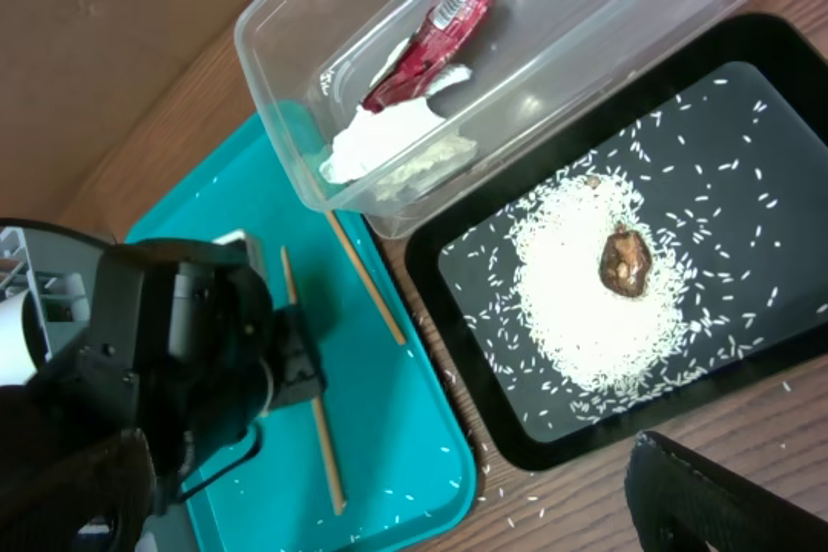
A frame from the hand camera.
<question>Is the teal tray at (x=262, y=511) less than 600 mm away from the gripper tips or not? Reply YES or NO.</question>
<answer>YES</answer>
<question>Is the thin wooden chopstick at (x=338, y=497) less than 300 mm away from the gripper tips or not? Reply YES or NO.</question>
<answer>NO</answer>
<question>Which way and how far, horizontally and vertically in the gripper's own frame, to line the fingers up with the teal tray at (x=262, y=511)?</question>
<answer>117 mm left, then 321 mm down</answer>
